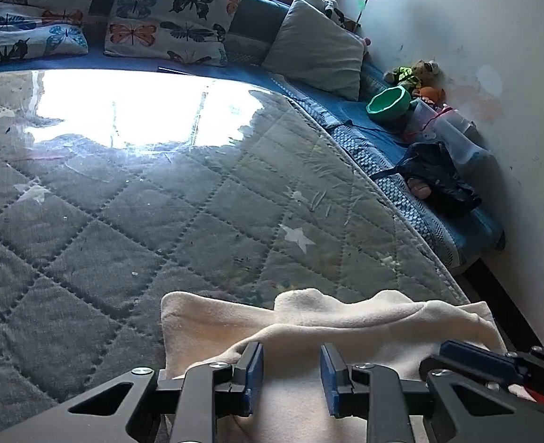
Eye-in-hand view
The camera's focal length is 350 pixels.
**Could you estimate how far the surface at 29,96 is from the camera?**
Approx. 0.28 m

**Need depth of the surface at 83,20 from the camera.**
Approx. 1.21 m

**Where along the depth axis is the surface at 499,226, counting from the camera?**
Approx. 1.55 m

